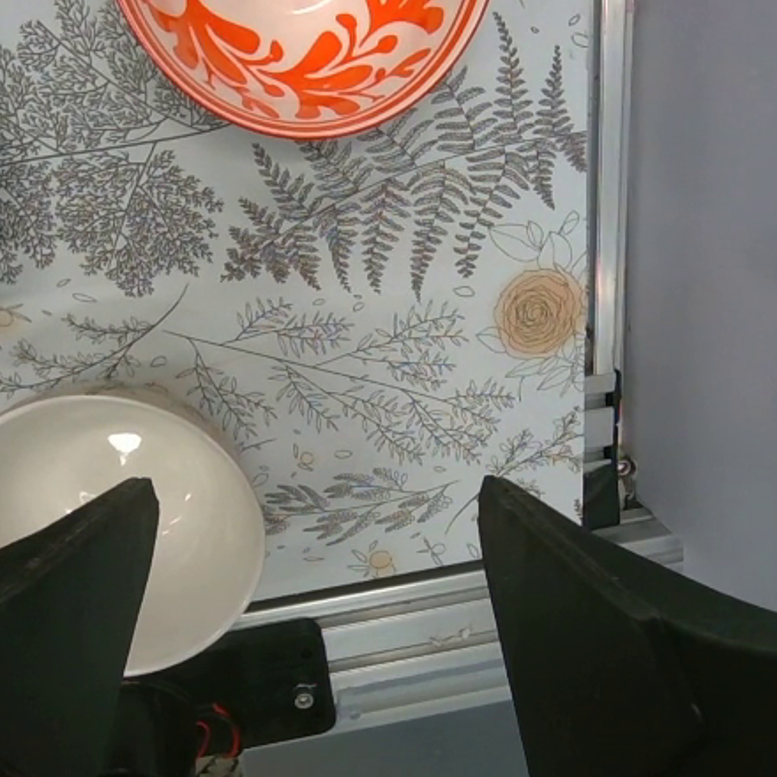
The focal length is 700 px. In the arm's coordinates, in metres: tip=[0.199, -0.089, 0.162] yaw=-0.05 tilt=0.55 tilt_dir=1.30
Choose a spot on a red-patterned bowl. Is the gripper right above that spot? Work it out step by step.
Red-patterned bowl: at (304, 55)
Where the gripper would land: (271, 329)
Error right in the image: about 0.012 m
Error up in the image: about 0.102 m
Image right, in the arm's axes = (cos(yaw), sin(yaw)) = (cos(-0.05), sin(-0.05)) = (0.999, -0.050)
Image up, in the arm's axes = (-sin(yaw), cos(yaw)) = (0.050, 0.999)
Move = error right * image right + error up * image up = 0.012 * (0.999, -0.050) + 0.102 * (0.050, 0.999) = (0.017, 0.101) m
Goal = tip + move = (0.199, -0.089) + (0.017, 0.101) = (0.216, 0.012) m
Distance to move = sqrt(0.017^2 + 0.101^2) = 0.102 m
Lined up (within 0.02 m)? 0.102 >= 0.02, so no
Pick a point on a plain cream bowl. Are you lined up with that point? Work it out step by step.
Plain cream bowl: at (52, 452)
Where the gripper would land: (271, 329)
Error right in the image: about -0.096 m
Error up in the image: about -0.052 m
Image right, in the arm's axes = (cos(yaw), sin(yaw)) = (cos(-0.05), sin(-0.05)) = (0.999, -0.050)
Image up, in the arm's axes = (-sin(yaw), cos(yaw)) = (0.050, 0.999)
Move = error right * image right + error up * image up = -0.096 * (0.999, -0.050) + (-0.052) * (0.050, 0.999) = (-0.099, -0.047) m
Goal = tip + move = (0.199, -0.089) + (-0.099, -0.047) = (0.100, -0.136) m
Distance to move = sqrt((-0.099)^2 + (-0.047)^2) = 0.110 m
Lined up (within 0.02 m)? 0.110 >= 0.02, so no
